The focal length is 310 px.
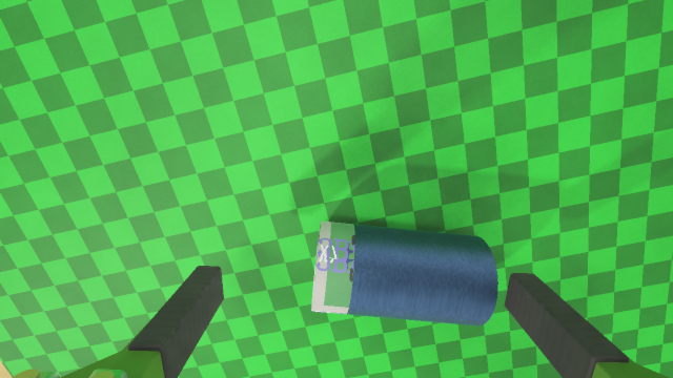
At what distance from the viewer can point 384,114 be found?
115 millimetres

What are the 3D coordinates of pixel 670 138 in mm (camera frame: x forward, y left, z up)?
(117, -128, 19)

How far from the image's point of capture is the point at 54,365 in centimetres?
15.3

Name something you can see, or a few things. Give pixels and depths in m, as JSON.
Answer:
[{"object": "battery", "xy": [404, 274], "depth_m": 0.100}]

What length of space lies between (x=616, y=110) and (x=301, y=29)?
4.72 inches

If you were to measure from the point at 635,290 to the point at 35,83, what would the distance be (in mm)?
261

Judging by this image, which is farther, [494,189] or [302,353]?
[302,353]

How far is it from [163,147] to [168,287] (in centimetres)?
6.4

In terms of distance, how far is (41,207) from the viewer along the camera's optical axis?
5.01 inches

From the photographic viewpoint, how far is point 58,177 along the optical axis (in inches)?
4.86

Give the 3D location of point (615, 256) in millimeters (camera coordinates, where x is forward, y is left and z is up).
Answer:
(132, -121, -29)

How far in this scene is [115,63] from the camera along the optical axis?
11.0cm

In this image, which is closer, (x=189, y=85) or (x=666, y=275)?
(x=189, y=85)

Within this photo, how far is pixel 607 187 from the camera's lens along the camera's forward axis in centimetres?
12.3

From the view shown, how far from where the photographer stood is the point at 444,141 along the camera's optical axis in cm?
11.8

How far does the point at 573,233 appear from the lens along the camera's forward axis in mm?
129

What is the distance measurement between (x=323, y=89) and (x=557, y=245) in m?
0.118

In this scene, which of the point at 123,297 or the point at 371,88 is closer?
the point at 371,88
